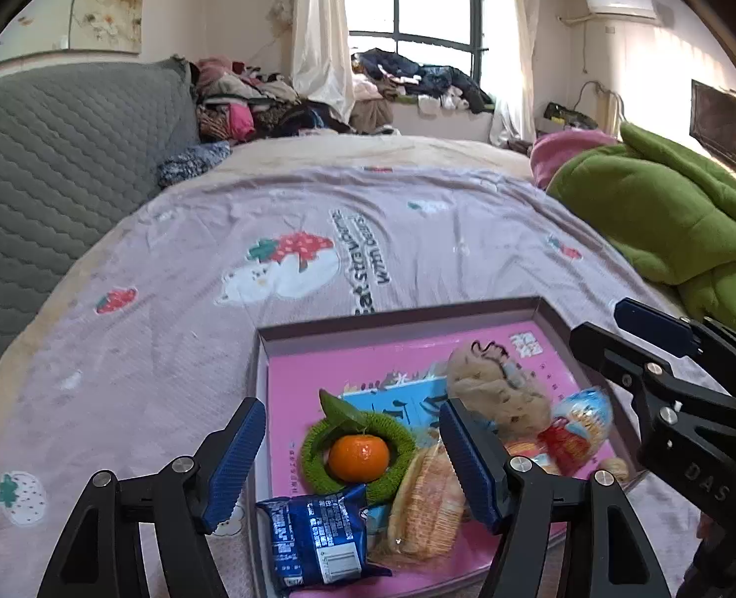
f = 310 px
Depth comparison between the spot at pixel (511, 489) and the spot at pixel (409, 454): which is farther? The spot at pixel (409, 454)
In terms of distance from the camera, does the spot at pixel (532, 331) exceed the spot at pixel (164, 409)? Yep
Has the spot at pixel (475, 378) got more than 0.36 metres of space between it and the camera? Nope
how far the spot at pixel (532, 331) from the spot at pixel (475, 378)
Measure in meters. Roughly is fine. Roughly 0.14 metres
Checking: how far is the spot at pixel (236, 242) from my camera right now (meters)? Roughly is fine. Roughly 0.42 metres
